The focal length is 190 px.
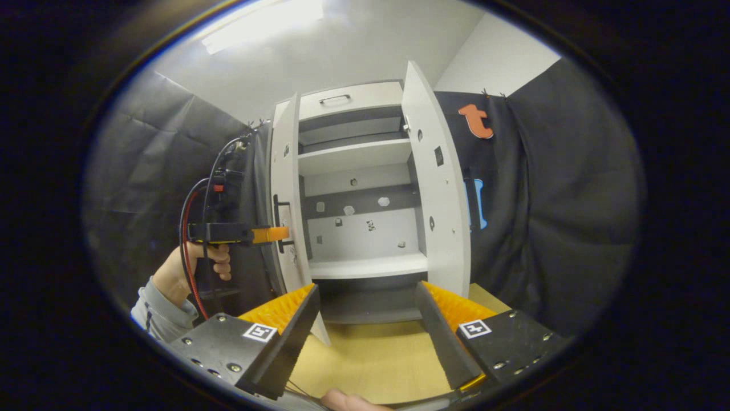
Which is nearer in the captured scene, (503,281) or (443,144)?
(443,144)

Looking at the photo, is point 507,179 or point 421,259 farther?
point 507,179

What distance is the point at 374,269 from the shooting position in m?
0.573

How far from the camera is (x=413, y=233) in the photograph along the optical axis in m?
0.804

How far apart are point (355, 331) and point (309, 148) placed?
0.959 m

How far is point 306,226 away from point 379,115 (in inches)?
25.54

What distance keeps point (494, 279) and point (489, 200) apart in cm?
54.9

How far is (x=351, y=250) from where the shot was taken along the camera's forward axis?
0.842m

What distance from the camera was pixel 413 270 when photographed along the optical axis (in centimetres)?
51.8

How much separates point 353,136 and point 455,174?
25.30 inches

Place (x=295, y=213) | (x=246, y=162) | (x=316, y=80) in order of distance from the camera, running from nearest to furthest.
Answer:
(x=295, y=213), (x=246, y=162), (x=316, y=80)

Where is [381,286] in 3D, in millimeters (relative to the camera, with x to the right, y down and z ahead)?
(76, 417, 813)

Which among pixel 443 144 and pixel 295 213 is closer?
pixel 443 144

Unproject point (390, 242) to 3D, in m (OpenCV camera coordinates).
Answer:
(0.111, 0.170, 0.818)

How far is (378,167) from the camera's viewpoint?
0.827 meters

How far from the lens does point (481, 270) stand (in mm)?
847

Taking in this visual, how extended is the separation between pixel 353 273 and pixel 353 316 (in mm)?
211

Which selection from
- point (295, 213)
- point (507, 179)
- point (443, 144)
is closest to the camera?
point (443, 144)

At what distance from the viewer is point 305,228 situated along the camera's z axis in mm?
826

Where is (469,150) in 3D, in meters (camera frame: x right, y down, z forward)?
(0.565, -0.365, 0.837)

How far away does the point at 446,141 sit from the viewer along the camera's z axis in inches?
10.58

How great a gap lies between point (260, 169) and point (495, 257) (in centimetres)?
152.2

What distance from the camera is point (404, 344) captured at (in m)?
0.456
